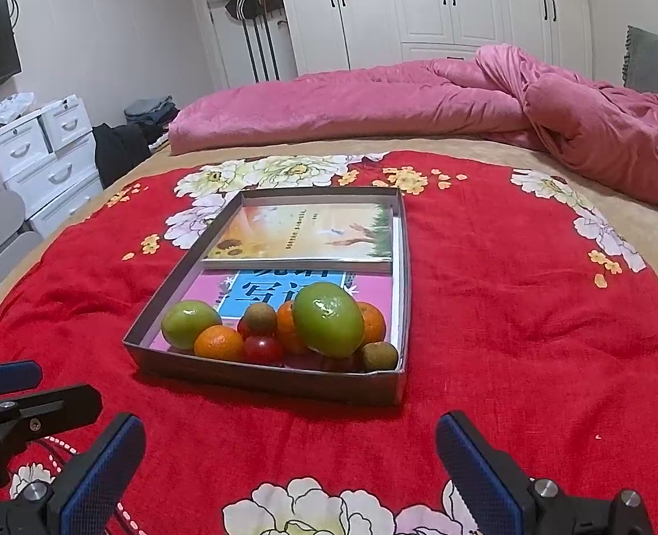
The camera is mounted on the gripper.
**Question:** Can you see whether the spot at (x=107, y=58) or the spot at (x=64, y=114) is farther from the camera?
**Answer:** the spot at (x=107, y=58)

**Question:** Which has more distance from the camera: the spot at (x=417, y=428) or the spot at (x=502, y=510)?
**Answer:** the spot at (x=417, y=428)

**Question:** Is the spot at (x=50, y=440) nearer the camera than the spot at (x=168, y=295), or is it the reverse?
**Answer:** the spot at (x=50, y=440)

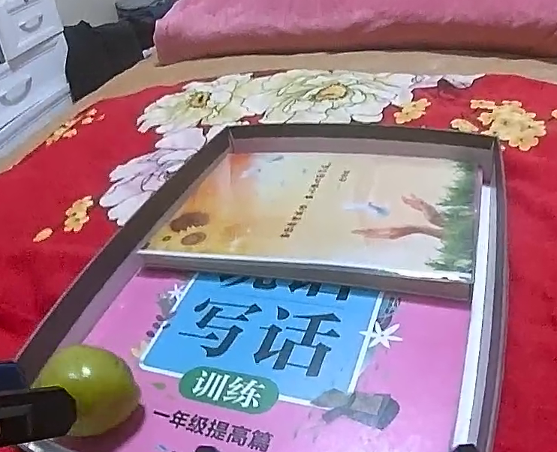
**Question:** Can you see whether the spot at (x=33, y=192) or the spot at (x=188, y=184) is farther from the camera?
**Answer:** the spot at (x=33, y=192)

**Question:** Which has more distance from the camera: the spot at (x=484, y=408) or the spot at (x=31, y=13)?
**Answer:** the spot at (x=31, y=13)

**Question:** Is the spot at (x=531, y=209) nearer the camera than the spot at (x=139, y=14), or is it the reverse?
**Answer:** the spot at (x=531, y=209)

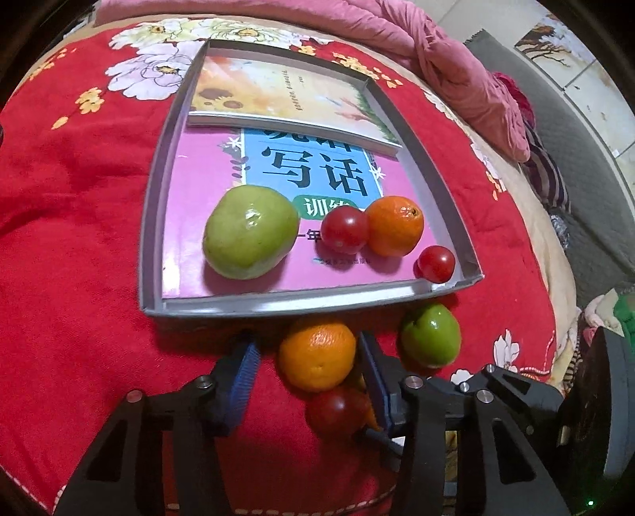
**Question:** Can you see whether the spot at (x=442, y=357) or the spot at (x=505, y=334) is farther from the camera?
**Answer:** the spot at (x=505, y=334)

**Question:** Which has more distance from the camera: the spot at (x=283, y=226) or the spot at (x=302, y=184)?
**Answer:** the spot at (x=302, y=184)

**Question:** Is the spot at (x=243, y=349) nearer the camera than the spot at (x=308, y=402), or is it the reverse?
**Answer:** the spot at (x=243, y=349)

